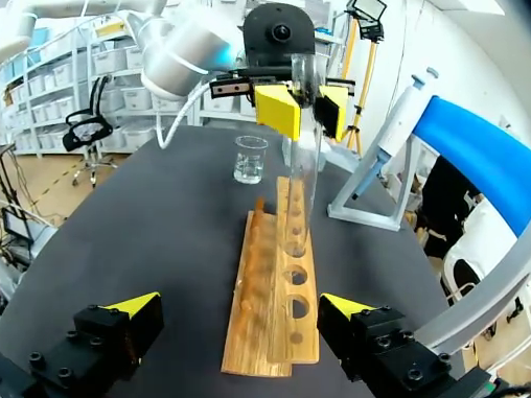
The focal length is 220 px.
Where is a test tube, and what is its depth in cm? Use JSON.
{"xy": [307, 66], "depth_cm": 10.2}
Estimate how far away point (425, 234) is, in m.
1.210
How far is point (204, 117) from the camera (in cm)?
190.6
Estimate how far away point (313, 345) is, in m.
0.130
